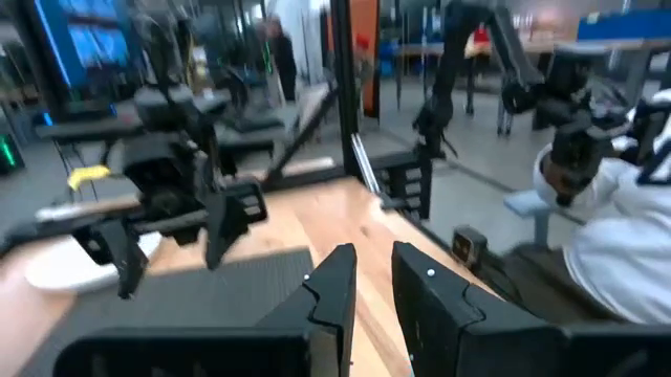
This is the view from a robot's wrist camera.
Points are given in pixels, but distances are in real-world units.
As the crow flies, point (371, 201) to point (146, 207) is 47.5 centimetres.
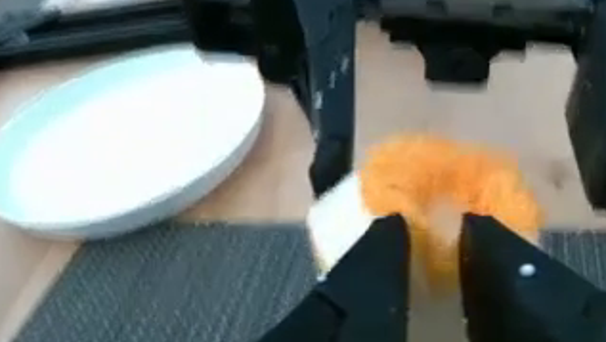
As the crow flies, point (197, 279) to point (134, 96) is 20.1 centimetres.
